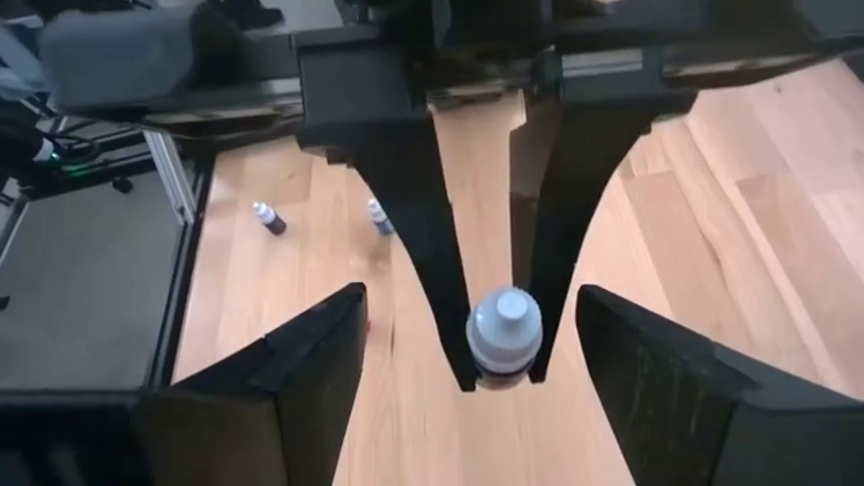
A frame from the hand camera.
**Question:** Compute the distance between the fingertips and the small bottle located at (265, 213).
1: 74.2 cm
2: 21.9 cm
3: 40.3 cm
**Answer:** 3

